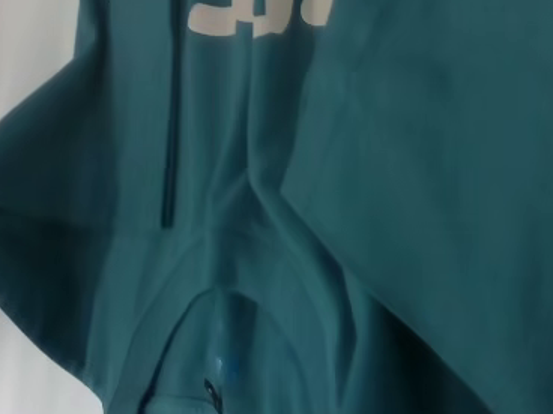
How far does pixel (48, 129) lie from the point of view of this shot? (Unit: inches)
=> I'd say 20.6 in.
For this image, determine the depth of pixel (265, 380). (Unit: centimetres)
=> 36.3 cm or so.
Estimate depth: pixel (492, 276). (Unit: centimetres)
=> That's 25.2 cm.
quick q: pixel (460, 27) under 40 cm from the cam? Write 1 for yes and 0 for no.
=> 1
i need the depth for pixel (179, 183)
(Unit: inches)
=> I'd say 17.2 in.
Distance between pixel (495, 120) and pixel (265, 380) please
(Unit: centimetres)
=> ~15.5 cm
